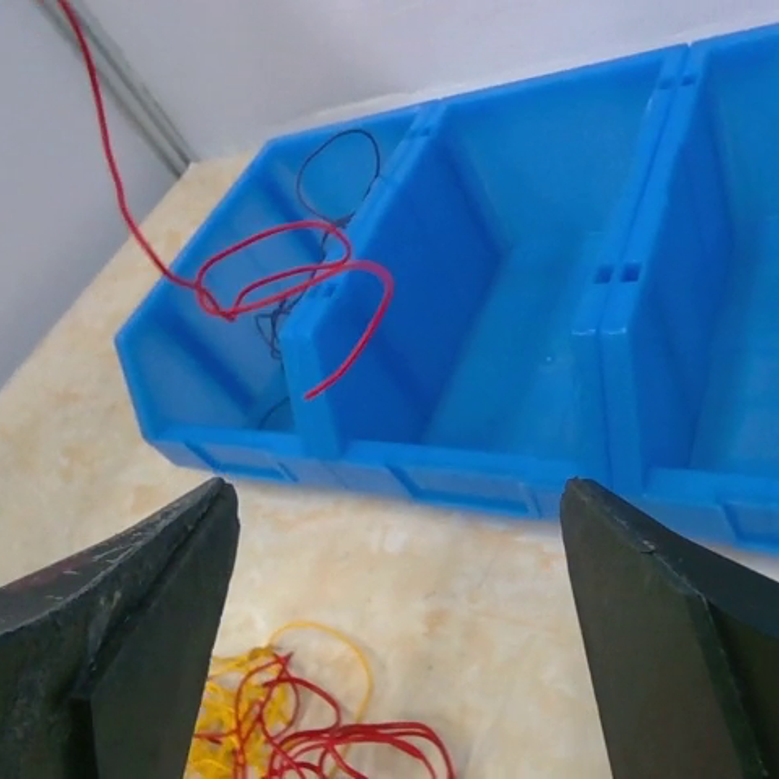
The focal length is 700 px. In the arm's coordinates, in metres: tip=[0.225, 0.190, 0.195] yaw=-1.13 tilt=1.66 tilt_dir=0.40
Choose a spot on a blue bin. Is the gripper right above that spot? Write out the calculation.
Blue bin: pixel (456, 422)
Where the gripper would land: (610, 767)
Gap right in the image ~ -0.051 m
Gap up in the image ~ 0.192 m
Image right, in the arm's axes = (cos(yaw), sin(yaw)) = (cos(-1.13), sin(-1.13)) = (0.427, -0.904)
Image up, in the arm's axes = (-sin(yaw), cos(yaw)) = (0.904, 0.427)
Move = gap right * image right + gap up * image up = -0.051 * (0.427, -0.904) + 0.192 * (0.904, 0.427) = (0.152, 0.128) m
Goal = tip + move = (0.225, 0.190) + (0.152, 0.128) = (0.377, 0.318) m
Distance to move = sqrt(0.152**2 + 0.128**2) = 0.199 m
Lined up (within 0.02 m)? 0.199 >= 0.02, so no
